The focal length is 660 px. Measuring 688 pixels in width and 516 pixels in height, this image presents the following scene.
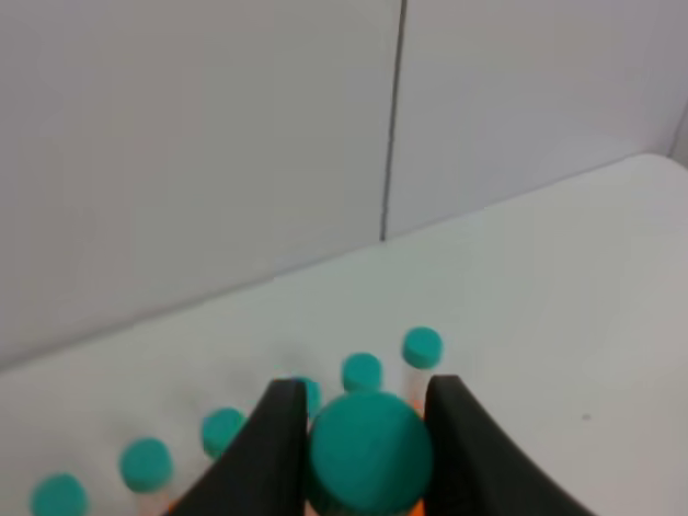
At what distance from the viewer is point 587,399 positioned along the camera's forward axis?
0.472 m

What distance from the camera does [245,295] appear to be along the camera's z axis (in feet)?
1.799

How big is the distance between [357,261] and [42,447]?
0.283 meters

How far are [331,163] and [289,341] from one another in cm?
14.0

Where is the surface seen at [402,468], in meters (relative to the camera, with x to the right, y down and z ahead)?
(0.009, 0.032, 0.102)

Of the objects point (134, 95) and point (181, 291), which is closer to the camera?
point (134, 95)

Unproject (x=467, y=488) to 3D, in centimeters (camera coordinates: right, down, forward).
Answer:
(1.7, 3.1, 9.0)

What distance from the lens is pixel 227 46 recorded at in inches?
15.99

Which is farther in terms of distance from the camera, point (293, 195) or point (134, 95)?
point (293, 195)

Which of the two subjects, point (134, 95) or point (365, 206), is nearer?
point (134, 95)

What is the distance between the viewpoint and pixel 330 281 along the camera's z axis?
566 mm

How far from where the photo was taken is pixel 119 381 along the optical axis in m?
0.479

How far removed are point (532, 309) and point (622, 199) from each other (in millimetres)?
205

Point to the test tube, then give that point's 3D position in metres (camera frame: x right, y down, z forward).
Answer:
(371, 458), at (0.004, 0.031, 0.103)

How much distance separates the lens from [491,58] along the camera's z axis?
21.21 inches

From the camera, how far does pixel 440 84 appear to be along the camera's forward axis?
1.715 ft

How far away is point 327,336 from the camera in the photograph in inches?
20.33

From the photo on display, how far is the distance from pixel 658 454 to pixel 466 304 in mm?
178
